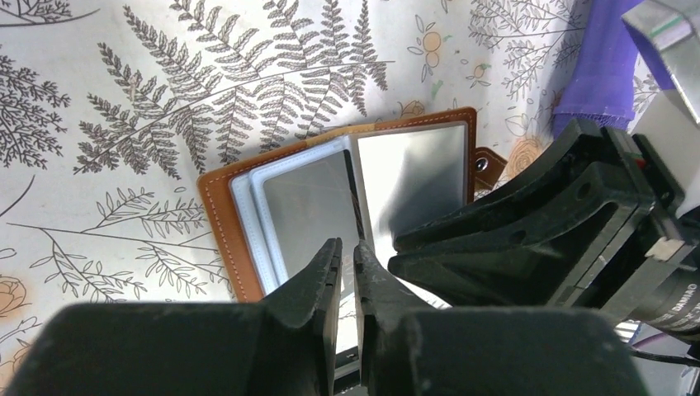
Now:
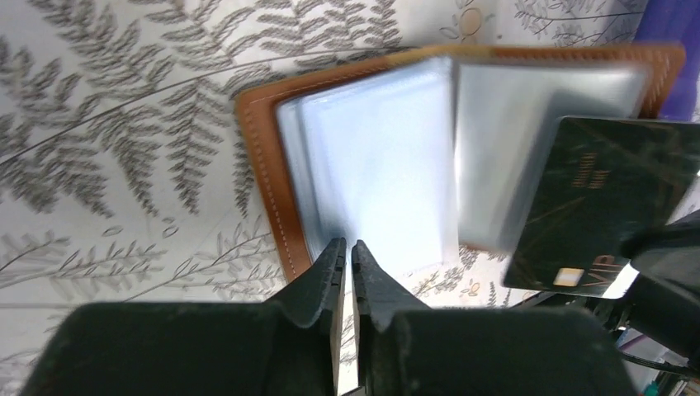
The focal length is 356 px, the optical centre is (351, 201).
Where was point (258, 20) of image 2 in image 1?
[275, 48]
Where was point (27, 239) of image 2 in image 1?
[129, 192]
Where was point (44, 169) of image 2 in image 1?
[141, 145]
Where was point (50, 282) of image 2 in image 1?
[140, 223]
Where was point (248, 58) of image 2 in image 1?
[268, 73]
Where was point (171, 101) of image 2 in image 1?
[218, 101]
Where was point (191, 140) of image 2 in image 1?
[231, 128]
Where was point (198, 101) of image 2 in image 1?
[236, 101]
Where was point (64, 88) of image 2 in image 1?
[156, 94]
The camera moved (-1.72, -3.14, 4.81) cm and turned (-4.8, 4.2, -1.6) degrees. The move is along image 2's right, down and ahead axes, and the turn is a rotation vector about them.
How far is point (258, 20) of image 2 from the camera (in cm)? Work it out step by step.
Match in image 1: (275, 48)
Lens distortion: small
Without the rotation = (275, 48) rotated by (4.8, -4.2, 1.6) degrees = (248, 5)
Shift in y = 5 - 20 = -15 px
Pixels from centre = 5 - 201 = -196 px
Depth = (focal length × move down - pixels from centre × move ahead) / shift = (356 × (-3.14) - (-196) × 4.81) / (-15) = (-1117.84 - (-942.76)) / (-15) = -175.08 / (-15) = 11.7 cm
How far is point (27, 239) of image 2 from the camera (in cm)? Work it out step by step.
Match in image 1: (129, 192)
Lens distortion: small
Without the rotation = (129, 192) rotated by (4.8, -4.2, 1.6) degrees = (90, 154)
Shift in y = 154 - 239 = -85 px
Pixels from centre = 154 - 201 = -47 px
Depth = (focal length × move down - pixels from centre × move ahead) / shift = (356 × (-3.14) - (-47) × 4.81) / (-85) = (-1117.84 - (-226.07)) / (-85) = -891.77 / (-85) = 10.5 cm
